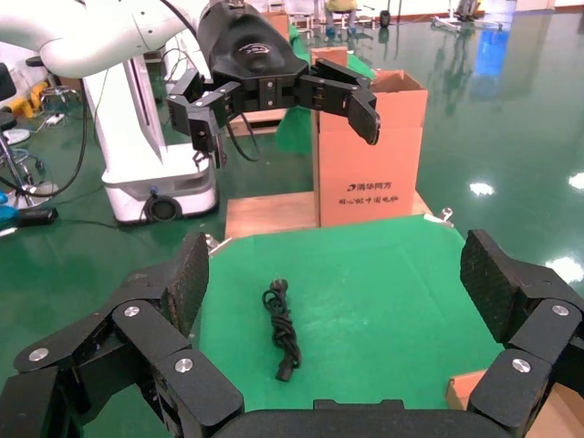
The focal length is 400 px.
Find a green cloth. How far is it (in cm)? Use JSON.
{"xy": [391, 328], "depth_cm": 70.6}
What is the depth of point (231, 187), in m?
2.560
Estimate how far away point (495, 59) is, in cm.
415.9
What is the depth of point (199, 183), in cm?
232.1
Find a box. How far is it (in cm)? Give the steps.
Position in the image: (364, 172)
Edges: (315, 150), (420, 145)
Apparent span = sqrt((420 - 315)^2 + (150 - 145)^2) = 105 px
Actual span ≈ 40.5 cm
Depth = focal length * actual span / apparent span = 400 * 40.5 / 105 = 154.3 cm
